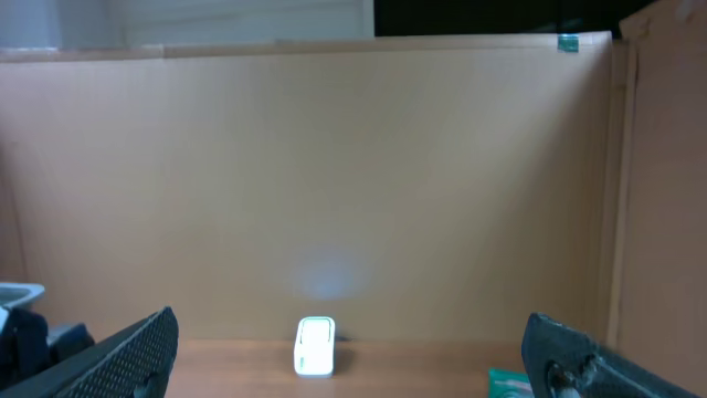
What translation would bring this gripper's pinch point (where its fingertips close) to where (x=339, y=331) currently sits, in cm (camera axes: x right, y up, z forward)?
(-2.7, -32.0, 86.0)

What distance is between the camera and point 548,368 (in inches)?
3.25

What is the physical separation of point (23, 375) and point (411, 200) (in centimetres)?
74.8

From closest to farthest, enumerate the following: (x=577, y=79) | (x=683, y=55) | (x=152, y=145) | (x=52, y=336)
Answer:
(x=52, y=336) < (x=683, y=55) < (x=577, y=79) < (x=152, y=145)

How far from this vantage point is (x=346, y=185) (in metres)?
0.90

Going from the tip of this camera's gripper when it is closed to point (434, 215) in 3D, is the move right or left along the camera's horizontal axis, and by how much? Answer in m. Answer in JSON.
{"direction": "right", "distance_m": 0.212}

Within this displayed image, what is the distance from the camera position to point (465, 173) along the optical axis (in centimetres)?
87.8

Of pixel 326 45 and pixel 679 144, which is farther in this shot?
pixel 326 45

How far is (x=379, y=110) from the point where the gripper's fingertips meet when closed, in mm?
821

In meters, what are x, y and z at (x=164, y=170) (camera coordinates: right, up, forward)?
(-0.485, 0.071, 0.931)

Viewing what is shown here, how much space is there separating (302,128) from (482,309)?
0.65 metres

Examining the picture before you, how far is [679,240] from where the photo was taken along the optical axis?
68.4cm

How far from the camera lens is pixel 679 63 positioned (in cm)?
68.0

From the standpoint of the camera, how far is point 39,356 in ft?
1.48

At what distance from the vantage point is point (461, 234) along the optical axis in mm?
897

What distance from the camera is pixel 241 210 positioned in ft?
3.05

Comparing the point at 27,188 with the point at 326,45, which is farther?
the point at 27,188

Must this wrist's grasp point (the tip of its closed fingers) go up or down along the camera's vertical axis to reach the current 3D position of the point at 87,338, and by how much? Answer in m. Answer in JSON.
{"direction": "down", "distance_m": 0.181}

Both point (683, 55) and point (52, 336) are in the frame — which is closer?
point (52, 336)

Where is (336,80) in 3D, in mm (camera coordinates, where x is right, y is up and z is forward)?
(-33, 287, 874)

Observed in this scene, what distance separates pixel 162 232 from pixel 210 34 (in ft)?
7.11

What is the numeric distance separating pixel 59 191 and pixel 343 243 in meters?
0.78

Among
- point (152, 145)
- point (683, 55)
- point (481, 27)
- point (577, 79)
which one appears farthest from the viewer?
point (481, 27)

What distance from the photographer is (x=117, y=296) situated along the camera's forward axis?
0.99 meters

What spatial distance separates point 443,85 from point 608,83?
0.38 metres

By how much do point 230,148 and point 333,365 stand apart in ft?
1.91

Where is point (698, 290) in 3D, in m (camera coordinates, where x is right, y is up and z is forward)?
(0.630, -0.167, 0.642)
